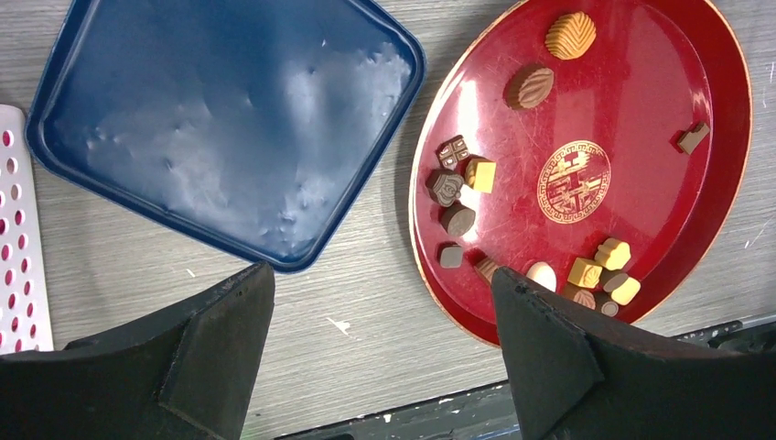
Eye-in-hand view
Query: Which should a helper touch first if told to work through the objects from right to left in this photo, the illegible gold emblem or the blue lid?
Result: the illegible gold emblem
Query: If this photo were printed on thin paper, held up to a light and viewed from the back, on which side would the red plate at (658, 78) be: right or left?
Result: left
Query: To separate the blue lid from the illegible gold emblem by inserting the gripper between them, on which side of the blue lid does it enter in the image, right or left?
Result: right
Query: Would the centre of the photo get closer to the red plate at (658, 78) if the red plate at (658, 78) were nudged slightly rightward?
Result: no
